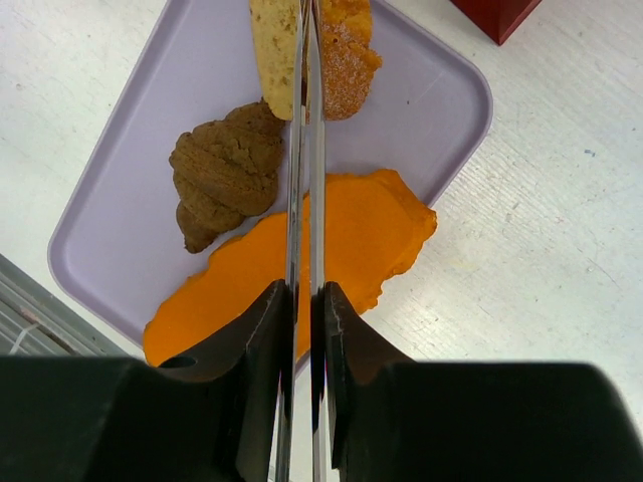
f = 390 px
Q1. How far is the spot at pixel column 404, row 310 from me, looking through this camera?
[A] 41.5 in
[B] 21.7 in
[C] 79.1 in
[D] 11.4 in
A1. [D] 11.4 in

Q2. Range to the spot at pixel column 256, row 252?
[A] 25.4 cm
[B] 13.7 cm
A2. [A] 25.4 cm

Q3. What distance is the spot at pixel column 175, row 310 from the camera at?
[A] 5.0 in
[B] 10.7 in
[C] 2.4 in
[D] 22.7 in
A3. [B] 10.7 in

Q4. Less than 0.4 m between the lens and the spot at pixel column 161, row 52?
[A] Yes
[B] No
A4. [A] Yes

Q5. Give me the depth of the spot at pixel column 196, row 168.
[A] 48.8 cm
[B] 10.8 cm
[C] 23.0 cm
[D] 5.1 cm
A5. [C] 23.0 cm

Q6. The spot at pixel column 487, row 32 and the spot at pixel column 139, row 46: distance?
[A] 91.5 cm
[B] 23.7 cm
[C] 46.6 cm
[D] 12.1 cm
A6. [B] 23.7 cm

